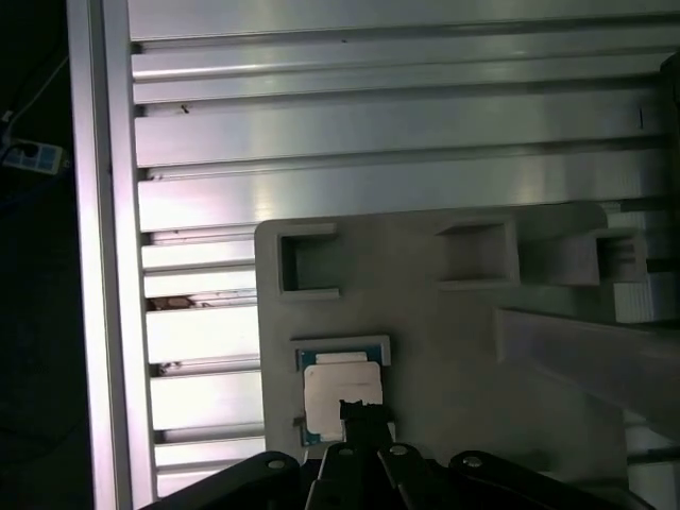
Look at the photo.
1. Range to the cpu near (340,380)? Answer in m. No need to be exact.
0.23 meters
2. What depth does the camera see pixel (17,465) at? Answer in m. No need to be exact.
1.04 meters
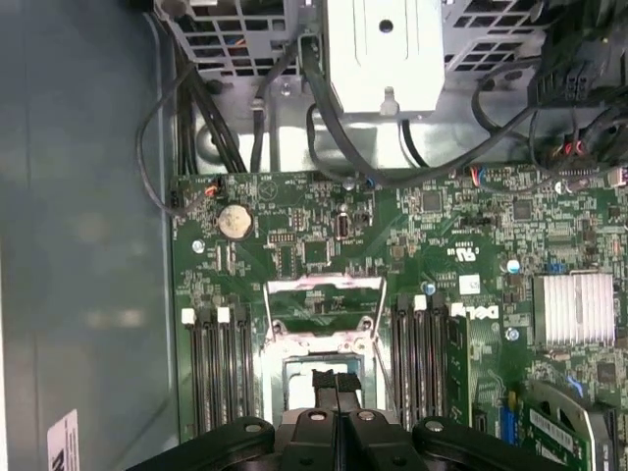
3. Range to the silver heat sink near (574,309)? Answer in m. No need to be exact.
0.24 meters
4. What depth does the camera see pixel (142,32) at? Answer in m. No need to be exact.
0.21 meters
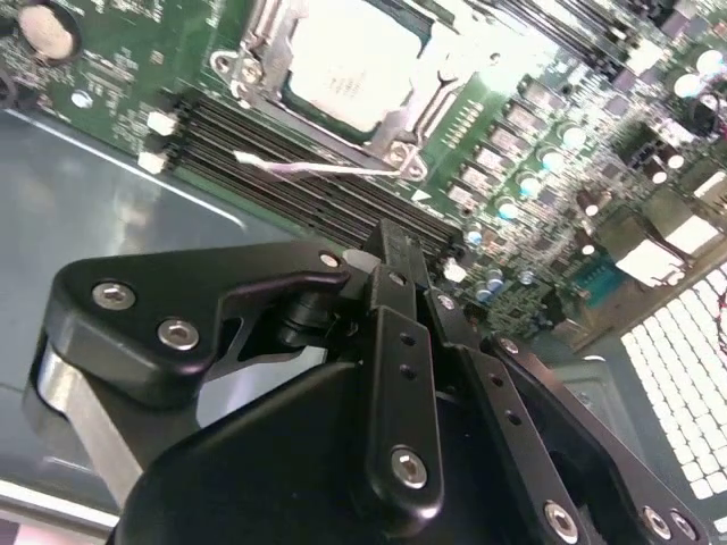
5. Range to pixel (449,477)? Answer in m. No need to be exact.
0.07 meters
6. What depth does the camera see pixel (194,181) at? Answer in m. No need to be exact.
0.22 meters
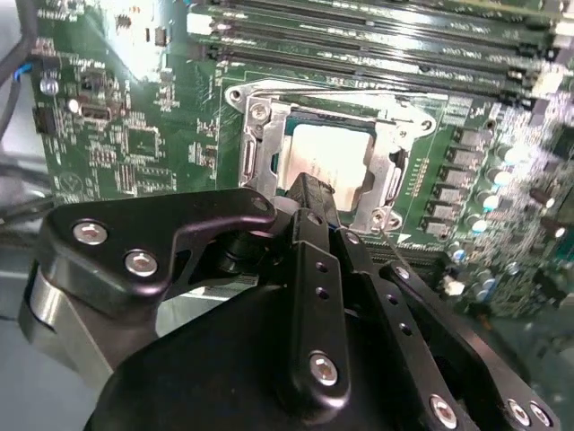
7. Range to pixel (78,236)? Answer in m. No need to be exact.
0.07 meters
8. What depth does the camera see the cpu near (332,152) at? Answer in m. No need to be exact.
0.18 meters
